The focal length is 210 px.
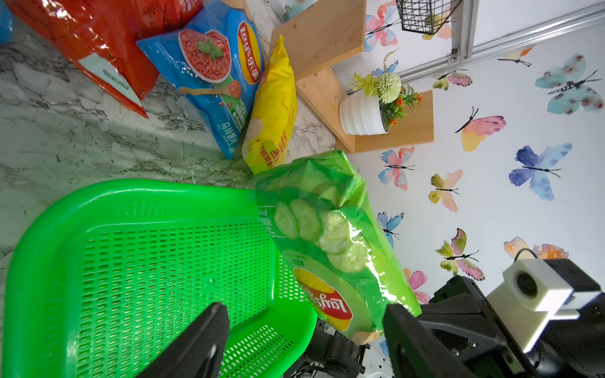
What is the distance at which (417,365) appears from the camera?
2.74 inches

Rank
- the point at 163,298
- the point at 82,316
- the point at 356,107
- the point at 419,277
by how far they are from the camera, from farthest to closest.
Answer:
the point at 419,277 > the point at 356,107 > the point at 163,298 > the point at 82,316

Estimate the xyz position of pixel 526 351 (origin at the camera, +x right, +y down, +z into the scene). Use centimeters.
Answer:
(19.9, 13.4, 19.0)

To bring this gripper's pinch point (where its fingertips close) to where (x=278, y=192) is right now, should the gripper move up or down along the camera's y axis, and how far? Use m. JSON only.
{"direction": "up", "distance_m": 0.051}

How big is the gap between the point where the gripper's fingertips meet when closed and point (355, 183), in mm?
87

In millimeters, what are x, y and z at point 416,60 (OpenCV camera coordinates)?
(373, -418, 714)

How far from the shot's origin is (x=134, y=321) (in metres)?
0.253

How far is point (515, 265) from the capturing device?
0.192 m

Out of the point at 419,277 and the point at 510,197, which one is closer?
the point at 510,197

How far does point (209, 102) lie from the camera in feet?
0.913

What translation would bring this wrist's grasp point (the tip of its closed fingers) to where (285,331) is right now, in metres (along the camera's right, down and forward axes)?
(-0.037, 0.194, 0.304)

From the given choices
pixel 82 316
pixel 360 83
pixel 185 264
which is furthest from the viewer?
pixel 360 83

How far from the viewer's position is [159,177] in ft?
0.938

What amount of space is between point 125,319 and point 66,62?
0.881 ft

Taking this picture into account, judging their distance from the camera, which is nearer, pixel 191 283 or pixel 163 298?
pixel 163 298

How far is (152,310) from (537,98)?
968 millimetres

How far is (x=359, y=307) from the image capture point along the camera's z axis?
17.9 cm

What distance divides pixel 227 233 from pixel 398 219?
0.603 m

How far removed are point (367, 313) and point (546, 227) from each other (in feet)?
2.234

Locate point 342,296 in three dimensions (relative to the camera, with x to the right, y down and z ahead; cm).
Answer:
(3.1, 8.3, 18.2)

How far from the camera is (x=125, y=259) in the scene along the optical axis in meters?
0.248

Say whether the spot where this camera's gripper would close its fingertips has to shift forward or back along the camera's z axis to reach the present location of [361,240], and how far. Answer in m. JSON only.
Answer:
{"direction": "forward", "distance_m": 0.064}

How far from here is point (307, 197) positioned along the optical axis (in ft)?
0.522

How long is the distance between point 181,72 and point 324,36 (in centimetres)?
27.0

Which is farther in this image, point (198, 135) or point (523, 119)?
point (523, 119)

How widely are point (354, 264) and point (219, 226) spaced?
0.859ft

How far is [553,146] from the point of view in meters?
0.554
